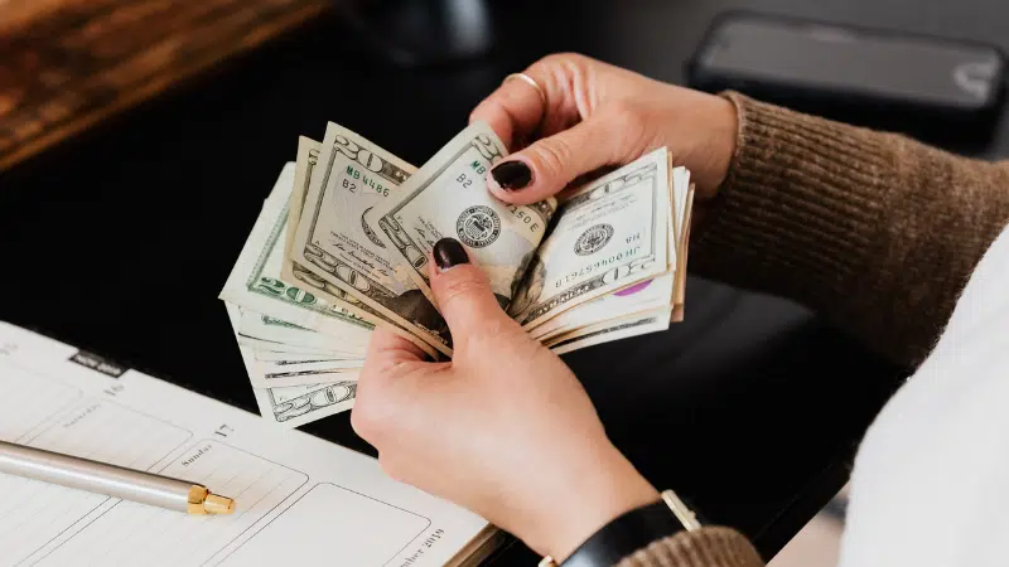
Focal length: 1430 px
The spot at x=218, y=222 is more remote from the camera than the us dollar bill at x=356, y=241 by 189 mm.
The spot at x=954, y=267 sits 725 mm from the camera.
A straight line from the spot at x=874, y=326 to the us dollar bill at x=356, y=241 would be 278 mm long.
The spot at x=874, y=326 is at a depth of 742 mm.
The distance of the spot at x=954, y=267 from the spot at x=218, y=222 is about 415 mm.
The z-distance from the camera to the spot at x=713, y=379 is 715 mm.
